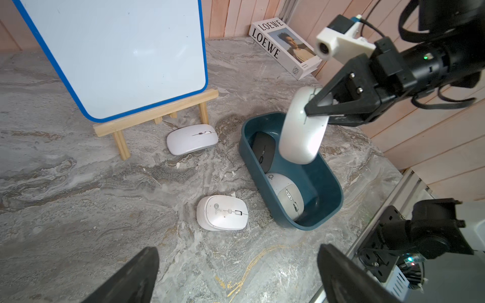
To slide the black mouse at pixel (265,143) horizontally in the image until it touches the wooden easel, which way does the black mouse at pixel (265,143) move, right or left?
left
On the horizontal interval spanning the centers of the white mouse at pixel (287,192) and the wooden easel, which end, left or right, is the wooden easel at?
left
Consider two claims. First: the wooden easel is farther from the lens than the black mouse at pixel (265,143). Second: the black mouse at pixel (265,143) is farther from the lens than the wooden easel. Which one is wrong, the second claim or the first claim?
the first claim
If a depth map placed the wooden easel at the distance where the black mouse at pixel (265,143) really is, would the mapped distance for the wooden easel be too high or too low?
too high
